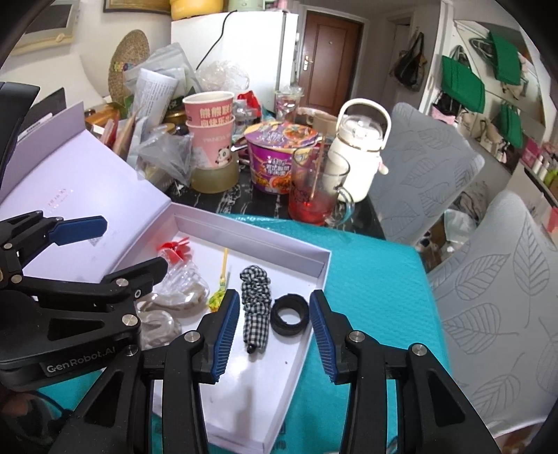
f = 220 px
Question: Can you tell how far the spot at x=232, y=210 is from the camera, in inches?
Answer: about 14.4 in

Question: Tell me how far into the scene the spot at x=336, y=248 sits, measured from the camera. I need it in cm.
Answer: about 30.6 cm

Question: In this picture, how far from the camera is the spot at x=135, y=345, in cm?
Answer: about 6.7 cm

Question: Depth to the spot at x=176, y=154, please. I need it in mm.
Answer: about 289 mm

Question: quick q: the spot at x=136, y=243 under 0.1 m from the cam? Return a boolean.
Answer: false

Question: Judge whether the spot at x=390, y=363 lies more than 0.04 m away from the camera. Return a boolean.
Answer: true

